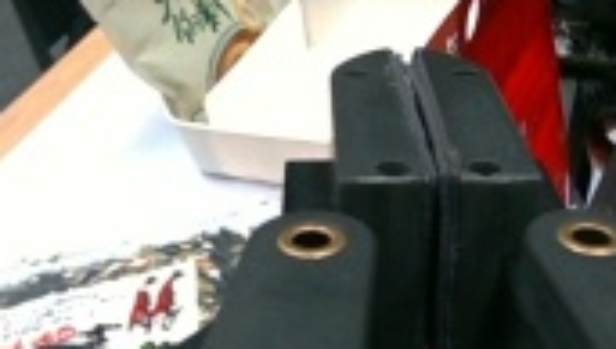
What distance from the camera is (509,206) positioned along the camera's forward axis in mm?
83

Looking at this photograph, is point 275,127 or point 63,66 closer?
point 275,127

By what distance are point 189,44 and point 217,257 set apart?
13.9cm

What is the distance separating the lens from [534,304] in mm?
75

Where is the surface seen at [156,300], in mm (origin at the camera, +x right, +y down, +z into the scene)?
(-79, 66, 420)

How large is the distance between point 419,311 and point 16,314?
0.388m

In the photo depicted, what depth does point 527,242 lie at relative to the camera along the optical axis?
0.077m

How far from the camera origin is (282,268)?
7.4 cm

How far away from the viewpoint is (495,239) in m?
0.084

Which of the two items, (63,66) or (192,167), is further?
(63,66)

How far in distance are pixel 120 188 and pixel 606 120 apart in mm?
358

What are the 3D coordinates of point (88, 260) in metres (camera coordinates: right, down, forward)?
(-0.125, 0.049, 0.457)

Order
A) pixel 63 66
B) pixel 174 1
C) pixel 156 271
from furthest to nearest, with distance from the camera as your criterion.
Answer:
pixel 63 66 → pixel 174 1 → pixel 156 271

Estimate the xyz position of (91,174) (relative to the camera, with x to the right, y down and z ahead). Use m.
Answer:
(-0.148, 0.000, 0.548)

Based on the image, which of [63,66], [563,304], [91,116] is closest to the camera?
[563,304]

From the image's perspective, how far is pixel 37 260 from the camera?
0.466 metres

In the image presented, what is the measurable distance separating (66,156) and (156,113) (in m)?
0.071

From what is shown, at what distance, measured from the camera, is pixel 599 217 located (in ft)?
0.262

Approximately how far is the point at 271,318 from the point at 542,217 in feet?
0.102

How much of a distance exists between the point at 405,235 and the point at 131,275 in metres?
0.374

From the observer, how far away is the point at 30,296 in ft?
1.450

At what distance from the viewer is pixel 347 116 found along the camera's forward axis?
10.0 centimetres

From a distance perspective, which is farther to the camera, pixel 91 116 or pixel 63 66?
pixel 63 66
